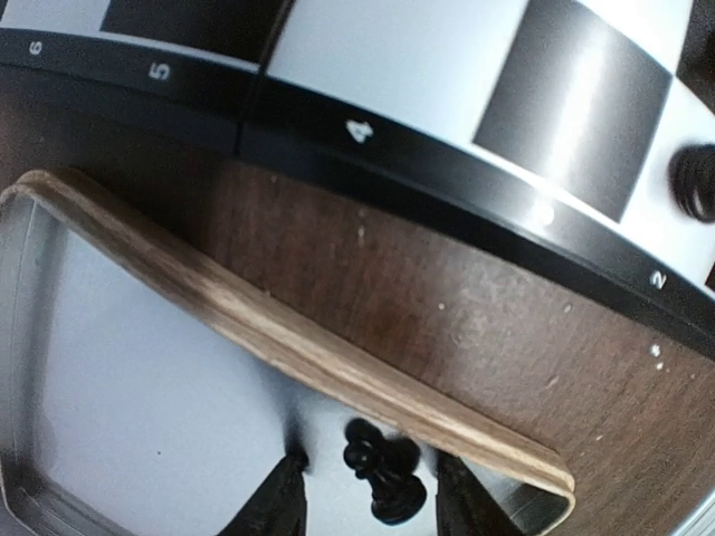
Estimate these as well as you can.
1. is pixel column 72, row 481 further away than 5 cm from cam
Yes
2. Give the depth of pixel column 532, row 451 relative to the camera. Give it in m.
Approximately 0.087 m
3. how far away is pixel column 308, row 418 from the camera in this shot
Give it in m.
Approximately 0.085 m
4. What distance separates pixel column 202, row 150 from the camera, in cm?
Approximately 6.6 cm
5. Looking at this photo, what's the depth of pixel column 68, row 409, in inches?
Approximately 3.4 in
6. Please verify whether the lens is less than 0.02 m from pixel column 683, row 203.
No
